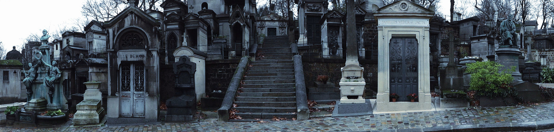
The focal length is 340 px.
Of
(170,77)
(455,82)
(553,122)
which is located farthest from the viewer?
(170,77)

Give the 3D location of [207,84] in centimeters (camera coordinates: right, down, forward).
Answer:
(-295, 78, 1445)

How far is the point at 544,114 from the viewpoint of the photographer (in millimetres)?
7652

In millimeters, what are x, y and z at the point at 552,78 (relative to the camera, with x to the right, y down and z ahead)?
(10641, 480, 13807)

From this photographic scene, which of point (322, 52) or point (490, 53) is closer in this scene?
point (322, 52)

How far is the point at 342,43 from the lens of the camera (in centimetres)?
1754

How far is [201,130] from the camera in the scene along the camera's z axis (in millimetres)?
7640

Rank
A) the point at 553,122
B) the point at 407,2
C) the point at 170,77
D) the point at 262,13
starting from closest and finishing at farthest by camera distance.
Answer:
1. the point at 553,122
2. the point at 407,2
3. the point at 170,77
4. the point at 262,13

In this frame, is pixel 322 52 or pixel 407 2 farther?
pixel 322 52

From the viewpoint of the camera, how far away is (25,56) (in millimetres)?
41440

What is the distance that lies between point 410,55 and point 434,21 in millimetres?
14653

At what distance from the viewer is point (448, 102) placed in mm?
8754

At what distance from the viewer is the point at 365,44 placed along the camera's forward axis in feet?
66.5

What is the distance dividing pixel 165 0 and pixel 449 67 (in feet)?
74.1

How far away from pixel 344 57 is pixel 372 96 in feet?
13.8

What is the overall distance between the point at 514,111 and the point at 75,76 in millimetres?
17787

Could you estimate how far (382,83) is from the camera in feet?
29.0

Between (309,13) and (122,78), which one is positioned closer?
(122,78)

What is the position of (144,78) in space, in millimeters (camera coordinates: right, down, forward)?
(-3712, 346, 9442)

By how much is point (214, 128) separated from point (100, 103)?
4.46 metres

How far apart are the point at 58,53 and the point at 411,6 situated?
1303 inches

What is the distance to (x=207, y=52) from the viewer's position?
52.2 ft

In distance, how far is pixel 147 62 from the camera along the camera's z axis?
367 inches
